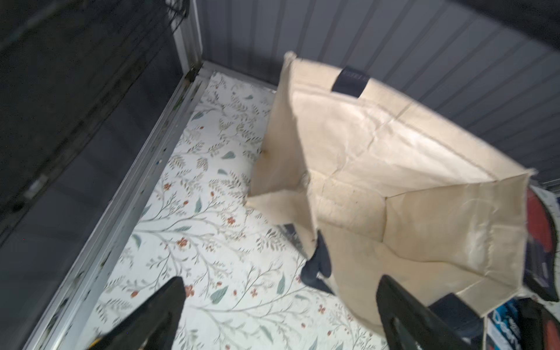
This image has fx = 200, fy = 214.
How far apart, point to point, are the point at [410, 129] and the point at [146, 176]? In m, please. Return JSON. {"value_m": 0.481}
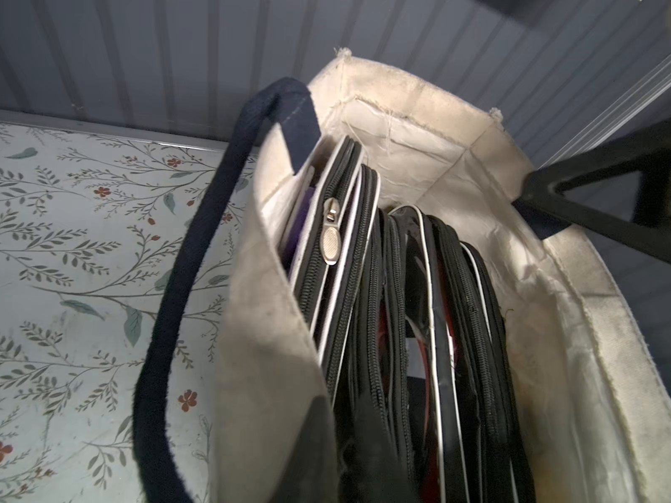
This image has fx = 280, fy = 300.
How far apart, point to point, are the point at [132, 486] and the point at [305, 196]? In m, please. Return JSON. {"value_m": 0.265}
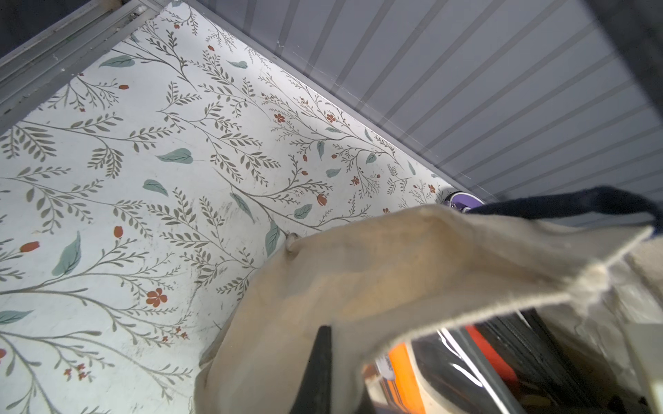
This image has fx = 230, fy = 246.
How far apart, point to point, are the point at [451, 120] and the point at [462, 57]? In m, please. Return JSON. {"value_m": 0.108}
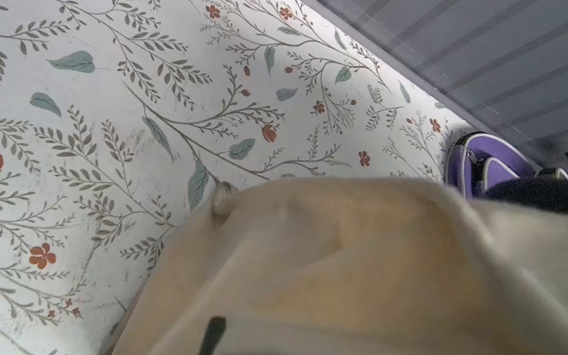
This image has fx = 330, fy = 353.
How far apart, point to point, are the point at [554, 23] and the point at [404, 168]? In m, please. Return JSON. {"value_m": 0.224}
